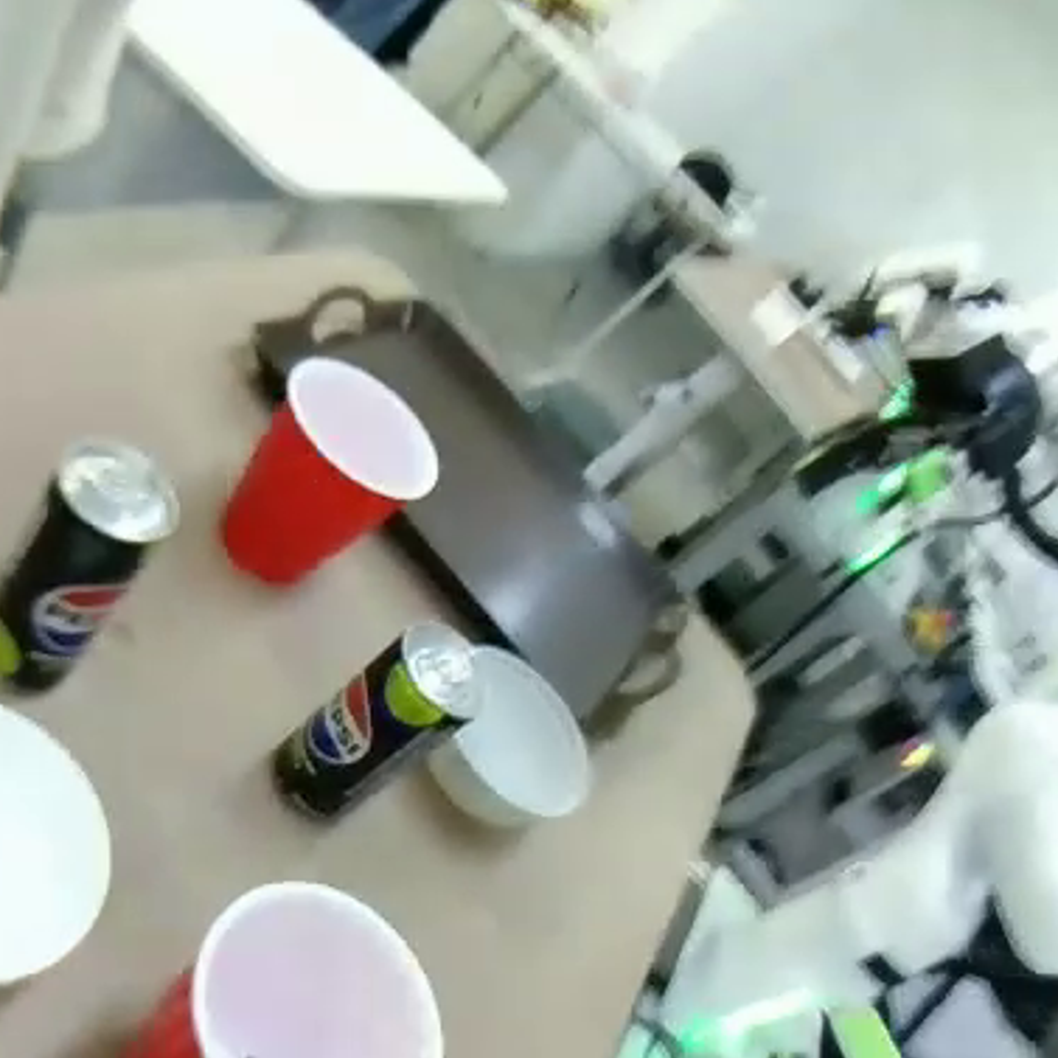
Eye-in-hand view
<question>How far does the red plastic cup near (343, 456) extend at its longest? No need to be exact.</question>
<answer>0.13m</answer>
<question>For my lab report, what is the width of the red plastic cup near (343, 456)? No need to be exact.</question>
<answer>0.08m</answer>
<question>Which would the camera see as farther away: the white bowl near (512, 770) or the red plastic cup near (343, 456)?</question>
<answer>the white bowl</answer>
